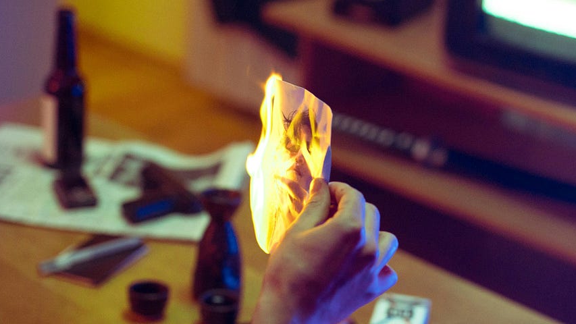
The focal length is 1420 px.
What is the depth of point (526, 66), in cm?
244.2
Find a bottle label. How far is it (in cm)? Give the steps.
Position in the image: (49, 129)
Edge pixels: (48, 95), (49, 165)
Size in pixels = √((49 - 48)² + (165 - 95)²) = 70 px
Physical size ≈ 9.6 cm
Distance from the camera = focal length · physical size / size in pixels = 1420 · 9.6 / 70 = 194.7 cm
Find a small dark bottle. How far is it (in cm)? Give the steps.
Position in the image: (67, 119)
Edge pixels: (63, 9), (69, 208)
Size in pixels = √((69 - 63)² + (208 - 9)²) = 199 px
Physical size ≈ 27.4 cm
Distance from the camera = focal length · physical size / size in pixels = 1420 · 27.4 / 199 = 195.5 cm
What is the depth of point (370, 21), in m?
2.668
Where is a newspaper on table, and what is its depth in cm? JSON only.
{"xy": [106, 167], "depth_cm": 203.6}
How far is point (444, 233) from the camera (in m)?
2.768
